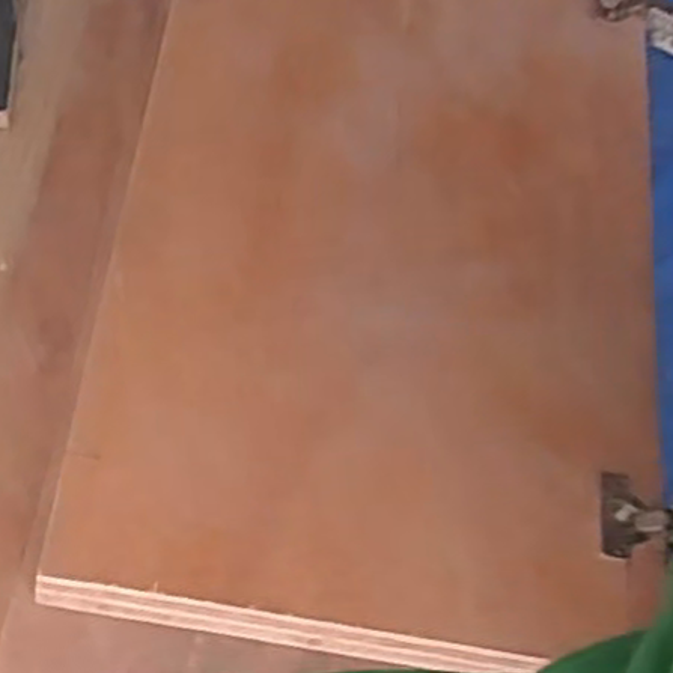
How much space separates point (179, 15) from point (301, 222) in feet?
0.752

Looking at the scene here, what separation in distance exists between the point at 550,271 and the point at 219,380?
0.899 feet

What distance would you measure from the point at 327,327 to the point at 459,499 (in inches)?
6.12

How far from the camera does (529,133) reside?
0.909 m

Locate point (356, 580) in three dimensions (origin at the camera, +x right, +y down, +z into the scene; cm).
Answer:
(1.3, 15.7, 69.2)

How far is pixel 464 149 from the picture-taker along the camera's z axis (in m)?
0.889

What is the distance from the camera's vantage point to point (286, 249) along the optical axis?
0.814 meters

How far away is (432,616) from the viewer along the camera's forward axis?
0.687m

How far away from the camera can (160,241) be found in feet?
2.592

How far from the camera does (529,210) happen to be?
2.864ft

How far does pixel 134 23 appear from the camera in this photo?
3.053 ft

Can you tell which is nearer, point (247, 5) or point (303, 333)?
point (303, 333)

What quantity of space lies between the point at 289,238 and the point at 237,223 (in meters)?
0.041

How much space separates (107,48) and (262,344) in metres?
0.310

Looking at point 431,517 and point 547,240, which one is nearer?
point 431,517

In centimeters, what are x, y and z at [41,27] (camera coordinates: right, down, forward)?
(-24.9, -26.0, 91.2)

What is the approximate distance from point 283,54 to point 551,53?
23.0cm

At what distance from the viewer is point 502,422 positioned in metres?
0.780

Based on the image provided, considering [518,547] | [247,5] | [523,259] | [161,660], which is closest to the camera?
[161,660]

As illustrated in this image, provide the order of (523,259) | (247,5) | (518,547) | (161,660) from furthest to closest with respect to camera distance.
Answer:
(247,5) > (523,259) > (518,547) > (161,660)

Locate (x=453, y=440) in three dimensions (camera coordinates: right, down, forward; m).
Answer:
(0.082, 0.073, 0.766)

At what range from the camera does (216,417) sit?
2.396 feet

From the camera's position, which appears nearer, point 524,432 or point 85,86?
point 524,432
